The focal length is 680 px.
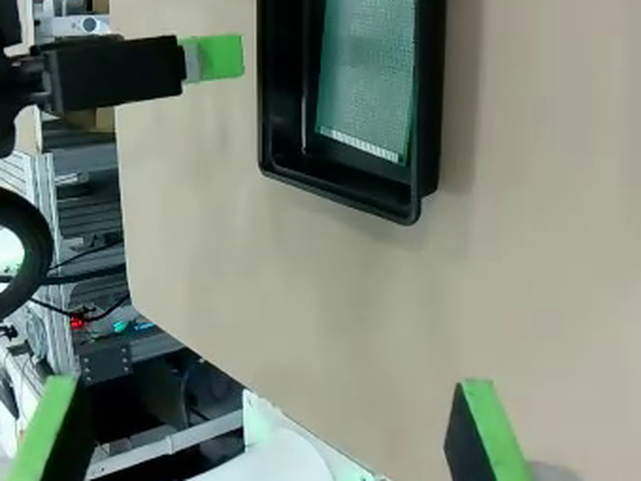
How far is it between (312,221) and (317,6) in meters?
0.139

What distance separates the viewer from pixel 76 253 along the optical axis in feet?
5.304

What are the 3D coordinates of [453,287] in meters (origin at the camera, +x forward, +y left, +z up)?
(0.358, -0.072, -0.026)

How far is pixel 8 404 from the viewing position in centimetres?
195.8

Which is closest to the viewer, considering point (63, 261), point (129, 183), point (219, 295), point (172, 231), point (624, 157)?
point (624, 157)

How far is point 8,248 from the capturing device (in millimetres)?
1581

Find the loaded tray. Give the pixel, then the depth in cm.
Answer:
[289,17], 39.9 cm

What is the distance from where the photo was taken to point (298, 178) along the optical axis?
40.1 cm

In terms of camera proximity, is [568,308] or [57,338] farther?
[57,338]

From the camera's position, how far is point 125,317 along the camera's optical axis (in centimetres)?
199.9

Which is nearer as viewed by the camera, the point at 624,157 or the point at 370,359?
the point at 624,157

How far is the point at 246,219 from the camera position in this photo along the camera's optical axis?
19.85 inches

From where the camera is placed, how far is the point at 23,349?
182.6 cm

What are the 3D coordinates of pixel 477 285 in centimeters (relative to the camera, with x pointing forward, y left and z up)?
(34.4, -8.2, -2.4)

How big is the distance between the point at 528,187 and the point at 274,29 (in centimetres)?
18.6

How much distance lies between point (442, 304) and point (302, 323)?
0.136 m

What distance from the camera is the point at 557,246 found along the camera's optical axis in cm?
30.3

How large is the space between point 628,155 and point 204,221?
0.371 m
